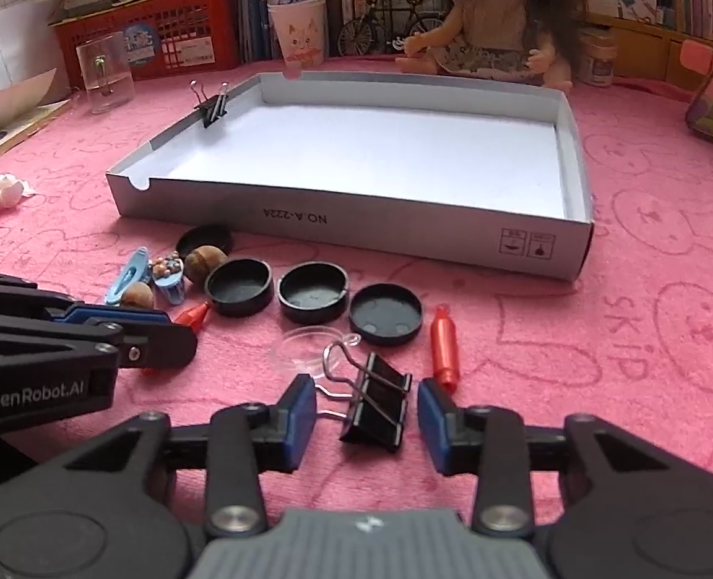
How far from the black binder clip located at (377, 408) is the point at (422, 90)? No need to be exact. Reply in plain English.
Estimated: 33 cm.
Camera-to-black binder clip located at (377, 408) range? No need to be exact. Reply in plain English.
It's about 17 cm away.
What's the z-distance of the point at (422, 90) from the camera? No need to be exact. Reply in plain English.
Maybe 40 cm.
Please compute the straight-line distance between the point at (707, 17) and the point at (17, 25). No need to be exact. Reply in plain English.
About 113 cm.
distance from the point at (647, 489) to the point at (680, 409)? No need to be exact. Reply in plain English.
Best guess: 14 cm.
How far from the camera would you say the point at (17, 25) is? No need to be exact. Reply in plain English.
That's 55 cm.
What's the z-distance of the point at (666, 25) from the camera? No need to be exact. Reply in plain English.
Close to 45 cm.
